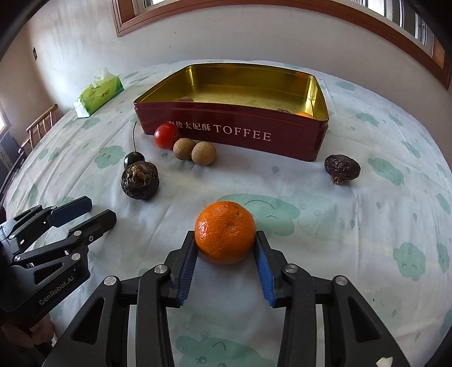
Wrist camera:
A gripper closing on the mandarin near (225,227) needs an opening of about 4.0 centimeters.
The dark cherry near (134,157) has a depth from the camera of 16.3 centimeters.
The distance from the dark cherry near (134,157) to the mandarin near (225,227) is 12.7 centimeters.
The red cherry tomato sits 17.7 centimeters from the camera.
The camera sees the mandarin near (225,227) at a depth of 10.2 centimeters.
